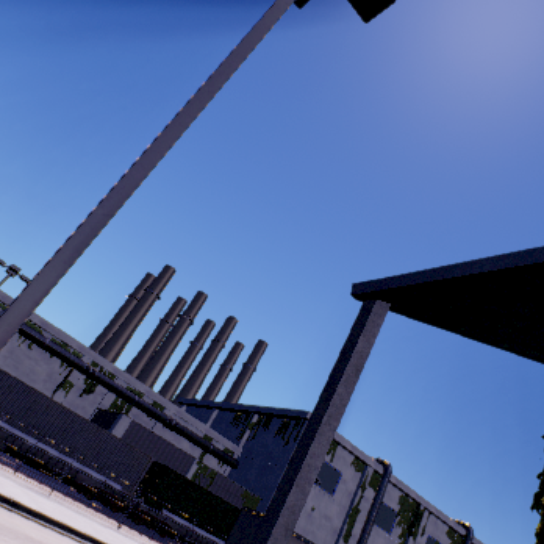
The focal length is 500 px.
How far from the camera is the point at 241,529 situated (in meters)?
26.0

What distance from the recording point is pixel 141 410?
50.8 meters

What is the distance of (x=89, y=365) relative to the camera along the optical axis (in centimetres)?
4877

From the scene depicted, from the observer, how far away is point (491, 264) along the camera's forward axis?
5.13m

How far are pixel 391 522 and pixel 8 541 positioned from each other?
53.0 meters

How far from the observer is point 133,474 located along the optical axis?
33349 millimetres

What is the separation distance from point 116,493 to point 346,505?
1133 inches

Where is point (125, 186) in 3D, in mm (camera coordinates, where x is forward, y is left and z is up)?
(5205, 1462, 850)

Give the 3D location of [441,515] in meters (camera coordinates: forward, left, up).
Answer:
(58.74, -20.70, -29.62)

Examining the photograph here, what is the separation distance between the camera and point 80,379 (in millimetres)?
49220

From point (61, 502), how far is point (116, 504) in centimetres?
765

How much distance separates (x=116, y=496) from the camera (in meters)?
32.8

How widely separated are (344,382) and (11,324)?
362cm

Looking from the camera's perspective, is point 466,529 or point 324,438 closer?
point 324,438

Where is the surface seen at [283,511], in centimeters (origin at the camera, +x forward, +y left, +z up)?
(529, -14, -258)

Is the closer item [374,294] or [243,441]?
[374,294]

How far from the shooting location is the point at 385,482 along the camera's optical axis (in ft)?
175

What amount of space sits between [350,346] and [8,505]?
15.1 m

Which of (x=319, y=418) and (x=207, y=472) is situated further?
(x=207, y=472)

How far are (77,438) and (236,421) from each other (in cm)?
3194

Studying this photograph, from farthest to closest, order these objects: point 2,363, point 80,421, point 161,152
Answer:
point 2,363 → point 80,421 → point 161,152

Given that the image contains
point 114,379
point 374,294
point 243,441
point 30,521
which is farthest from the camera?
point 243,441

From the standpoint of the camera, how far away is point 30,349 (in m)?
47.6
